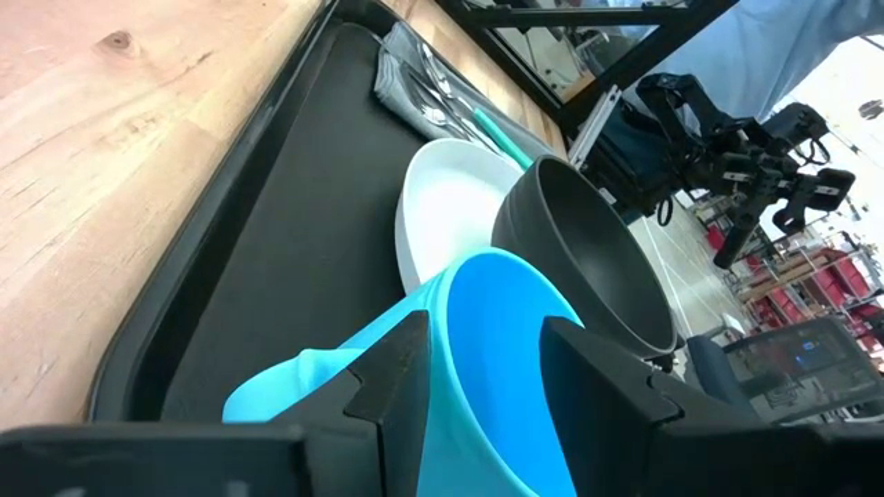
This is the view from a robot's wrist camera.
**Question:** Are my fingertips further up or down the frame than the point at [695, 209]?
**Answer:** The fingertips are further down in the frame.

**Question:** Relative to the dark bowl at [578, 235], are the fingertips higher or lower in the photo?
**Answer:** In the photo, the fingertips appear lower than the dark bowl at [578, 235].

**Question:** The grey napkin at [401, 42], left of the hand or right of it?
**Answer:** Should be left.

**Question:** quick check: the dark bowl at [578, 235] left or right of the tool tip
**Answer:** That's right.

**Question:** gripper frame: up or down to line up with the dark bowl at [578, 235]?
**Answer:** You'd move down.

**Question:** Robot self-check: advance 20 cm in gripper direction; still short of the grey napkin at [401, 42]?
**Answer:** Yes

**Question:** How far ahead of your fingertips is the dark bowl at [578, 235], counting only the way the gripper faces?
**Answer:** It's 0.254 m.

